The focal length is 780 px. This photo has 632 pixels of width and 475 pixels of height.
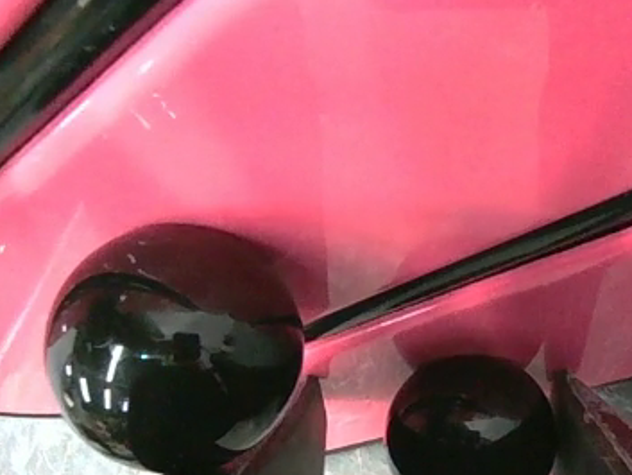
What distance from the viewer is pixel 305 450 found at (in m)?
0.122

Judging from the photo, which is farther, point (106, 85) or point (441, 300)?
point (441, 300)

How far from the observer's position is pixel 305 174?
8.6cm

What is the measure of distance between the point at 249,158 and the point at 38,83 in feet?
0.067

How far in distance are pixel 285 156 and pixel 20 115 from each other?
2.5 centimetres

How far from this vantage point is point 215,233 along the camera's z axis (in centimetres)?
9.6

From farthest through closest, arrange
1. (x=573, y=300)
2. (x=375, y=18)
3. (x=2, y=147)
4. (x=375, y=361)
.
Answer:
(x=375, y=361), (x=573, y=300), (x=2, y=147), (x=375, y=18)

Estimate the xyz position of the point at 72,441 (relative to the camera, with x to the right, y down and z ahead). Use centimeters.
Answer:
(-9.9, 8.5, 33.5)

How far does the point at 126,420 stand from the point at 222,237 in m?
0.024

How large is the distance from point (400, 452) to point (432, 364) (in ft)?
0.051

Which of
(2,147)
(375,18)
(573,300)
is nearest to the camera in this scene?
(375,18)

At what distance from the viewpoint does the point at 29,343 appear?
0.434 ft

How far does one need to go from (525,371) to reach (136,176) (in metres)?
0.072

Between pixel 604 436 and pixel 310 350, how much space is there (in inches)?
1.94

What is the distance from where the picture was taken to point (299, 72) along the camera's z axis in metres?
0.072

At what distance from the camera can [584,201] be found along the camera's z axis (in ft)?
0.286

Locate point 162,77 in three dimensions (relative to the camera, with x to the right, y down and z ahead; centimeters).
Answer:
(-1.3, -1.4, 7.5)

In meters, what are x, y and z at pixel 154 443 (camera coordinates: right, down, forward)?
(-0.018, 0.024, 0.092)

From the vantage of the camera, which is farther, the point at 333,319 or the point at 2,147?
the point at 333,319

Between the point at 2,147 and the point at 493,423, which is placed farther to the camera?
the point at 493,423

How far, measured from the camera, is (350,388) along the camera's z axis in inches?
5.59

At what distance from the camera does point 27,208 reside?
0.314 feet

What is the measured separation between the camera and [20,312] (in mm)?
121
